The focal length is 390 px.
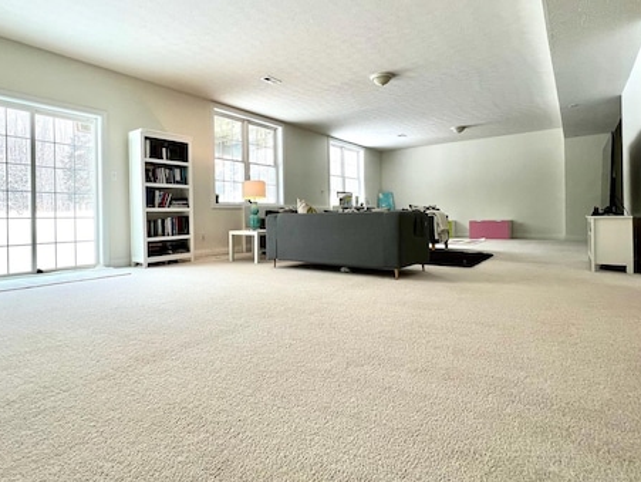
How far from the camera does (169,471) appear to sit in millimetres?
1001

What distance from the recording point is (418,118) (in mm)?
7623

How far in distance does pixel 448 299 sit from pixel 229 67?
376cm

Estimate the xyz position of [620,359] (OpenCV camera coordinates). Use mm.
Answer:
(1272, 495, 1786)

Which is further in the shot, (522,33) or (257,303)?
(522,33)

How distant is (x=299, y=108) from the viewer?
21.9ft

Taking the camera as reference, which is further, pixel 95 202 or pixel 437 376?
pixel 95 202

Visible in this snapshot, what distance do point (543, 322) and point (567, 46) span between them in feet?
9.97

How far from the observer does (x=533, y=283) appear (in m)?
3.62

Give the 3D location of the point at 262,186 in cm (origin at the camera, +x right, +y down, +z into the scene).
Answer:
(-91, -84, 591)

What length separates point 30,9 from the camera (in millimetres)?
3227

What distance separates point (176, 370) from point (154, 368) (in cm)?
10

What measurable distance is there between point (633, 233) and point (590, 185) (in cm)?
541

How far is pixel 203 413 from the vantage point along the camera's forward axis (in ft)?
4.23

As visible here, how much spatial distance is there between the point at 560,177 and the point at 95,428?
33.5 ft

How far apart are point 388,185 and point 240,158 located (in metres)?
5.58

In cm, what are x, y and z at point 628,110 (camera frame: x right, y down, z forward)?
(390, -168, 511)

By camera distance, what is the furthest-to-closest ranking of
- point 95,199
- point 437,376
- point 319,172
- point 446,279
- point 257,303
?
1. point 319,172
2. point 95,199
3. point 446,279
4. point 257,303
5. point 437,376

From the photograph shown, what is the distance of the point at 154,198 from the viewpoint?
5159mm

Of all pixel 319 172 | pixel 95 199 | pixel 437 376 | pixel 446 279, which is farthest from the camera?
pixel 319 172

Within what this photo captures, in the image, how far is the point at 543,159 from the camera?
9253mm

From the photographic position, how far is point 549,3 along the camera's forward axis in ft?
10.1

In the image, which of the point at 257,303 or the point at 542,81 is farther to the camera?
the point at 542,81
